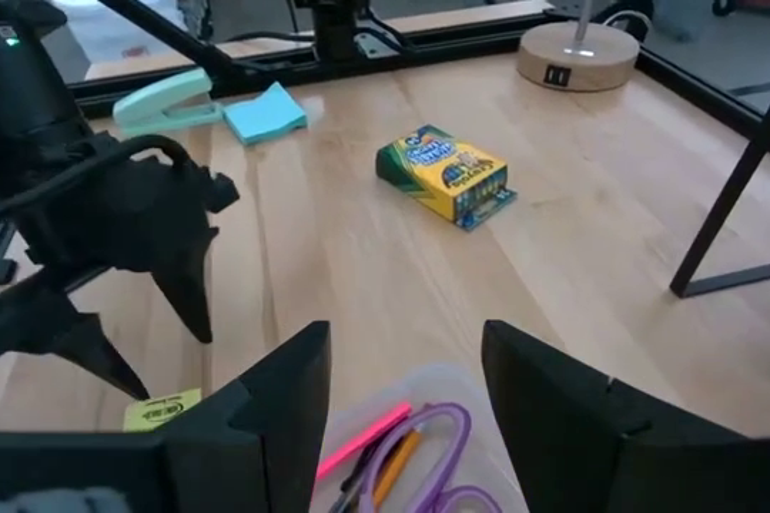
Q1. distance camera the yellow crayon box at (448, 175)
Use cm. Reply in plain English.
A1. Looking through the camera, the yellow crayon box at (448, 175) is about 39.8 centimetres away.

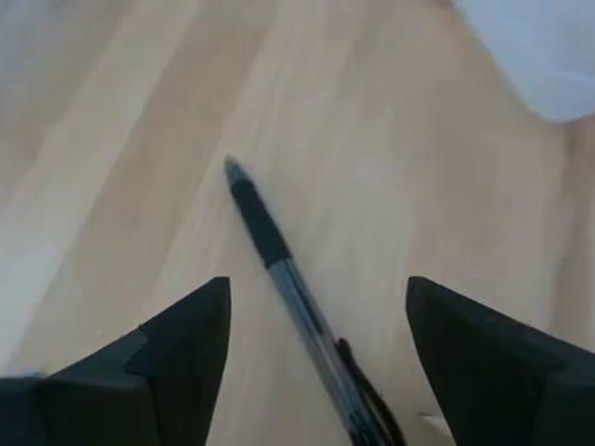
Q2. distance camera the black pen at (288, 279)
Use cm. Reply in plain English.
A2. Looking through the camera, the black pen at (288, 279) is about 14.5 centimetres away.

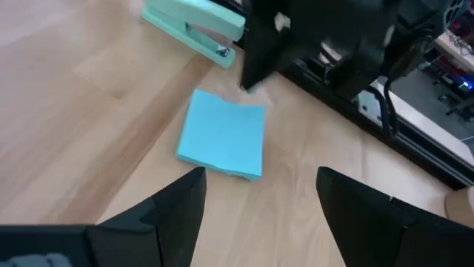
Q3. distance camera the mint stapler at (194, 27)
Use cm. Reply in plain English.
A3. Looking through the camera, the mint stapler at (194, 27) is about 28.0 centimetres away.

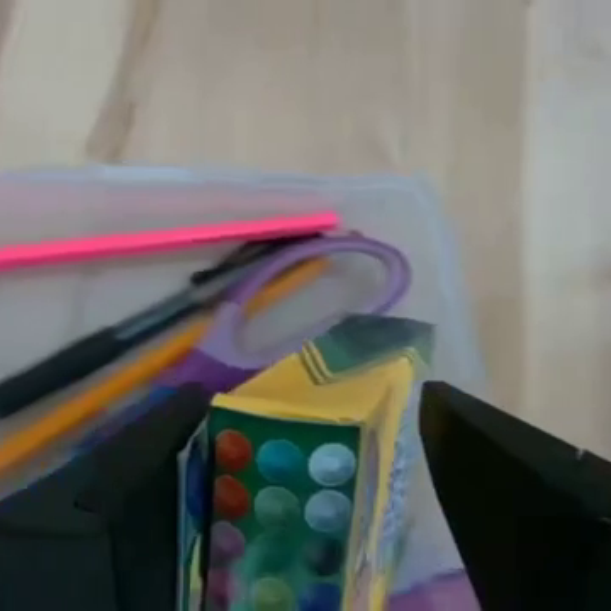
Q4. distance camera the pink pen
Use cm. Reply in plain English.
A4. Looking through the camera, the pink pen is about 17.2 centimetres away.

